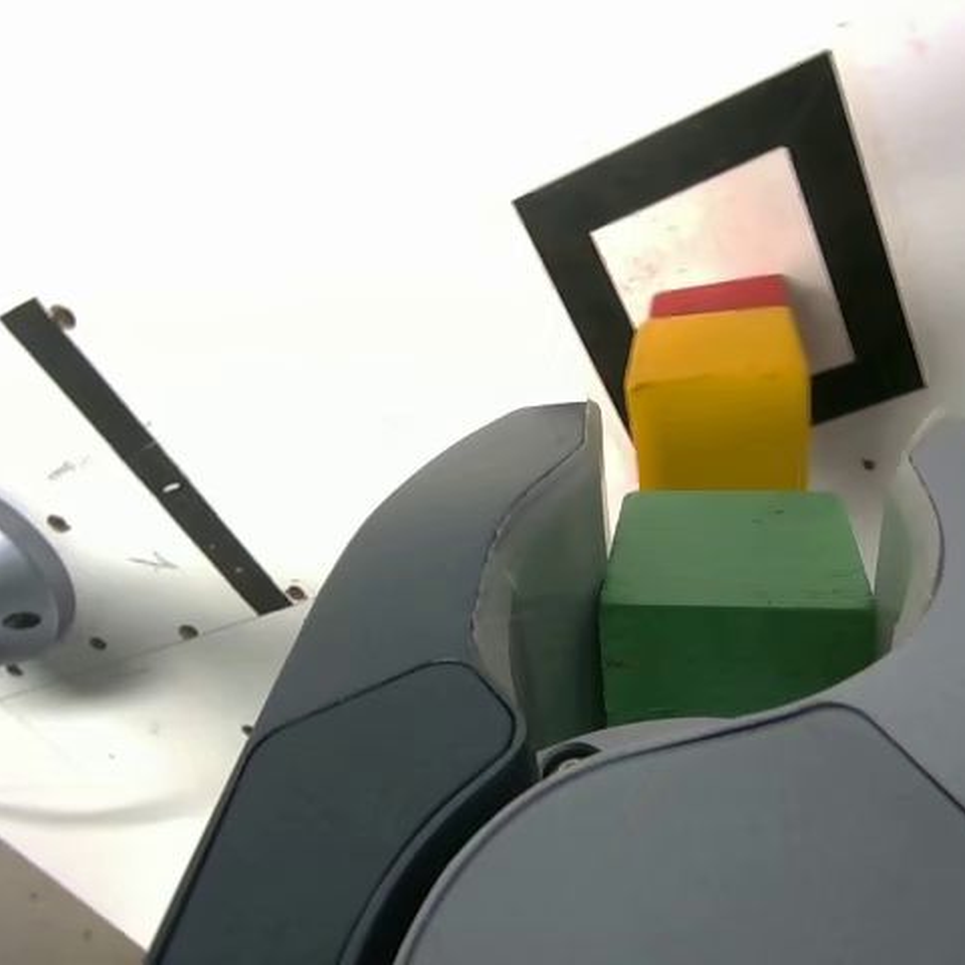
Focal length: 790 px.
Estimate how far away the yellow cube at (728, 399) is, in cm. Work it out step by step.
Actual span ≈ 4.1 cm
Edges: (628, 399), (809, 399)
Span in the image = 809 − 628 = 181 px
Depth = focal length × actual span ÷ span in the image = 790 × 4.1 ÷ 181 = 17.9 cm
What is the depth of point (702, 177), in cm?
22.7
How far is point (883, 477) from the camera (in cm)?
27.3
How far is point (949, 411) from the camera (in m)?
0.256
